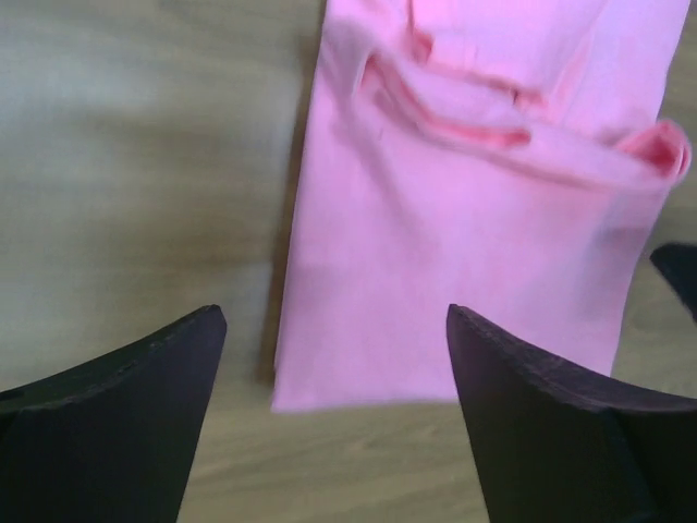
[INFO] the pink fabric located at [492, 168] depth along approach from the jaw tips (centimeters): 9.8
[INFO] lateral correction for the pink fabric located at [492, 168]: right
